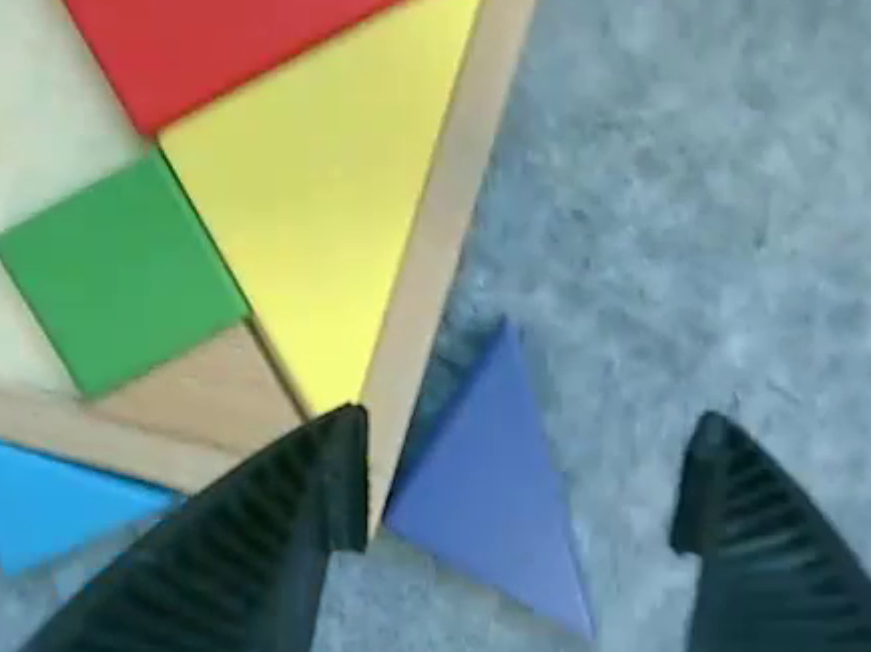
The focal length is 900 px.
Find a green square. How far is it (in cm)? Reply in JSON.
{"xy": [121, 277], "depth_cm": 17.2}
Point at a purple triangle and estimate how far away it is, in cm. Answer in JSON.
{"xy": [478, 502], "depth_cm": 17.5}
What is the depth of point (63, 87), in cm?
17.4
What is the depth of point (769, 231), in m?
0.182
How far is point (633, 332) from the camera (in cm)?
18.2
